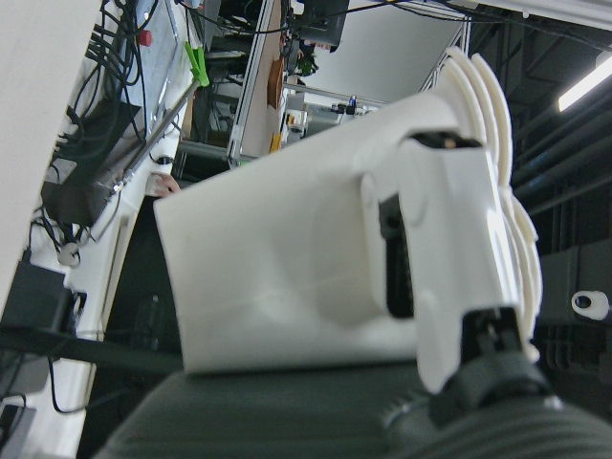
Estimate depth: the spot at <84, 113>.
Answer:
I'd say 63.3 centimetres.
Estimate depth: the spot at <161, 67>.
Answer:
I'd say 86.9 centimetres.
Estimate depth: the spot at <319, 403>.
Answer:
I'd say 15.4 centimetres.
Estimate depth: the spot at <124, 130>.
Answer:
I'd say 70.6 centimetres.
